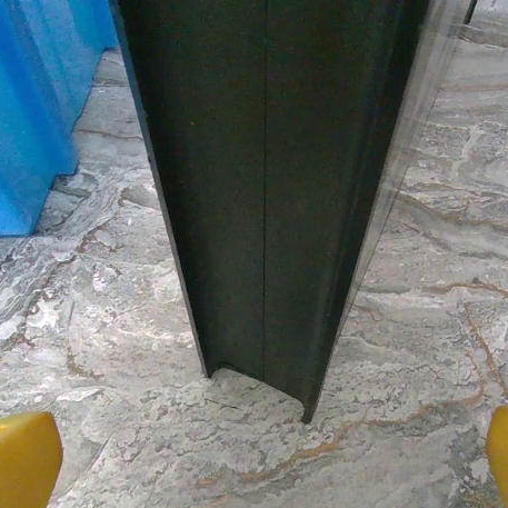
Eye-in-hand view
fingers-to-tall dark bar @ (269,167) vertical offset, tool frame ... 55 mm up.
the tall dark bar distance along gripper axis ... 7 mm.
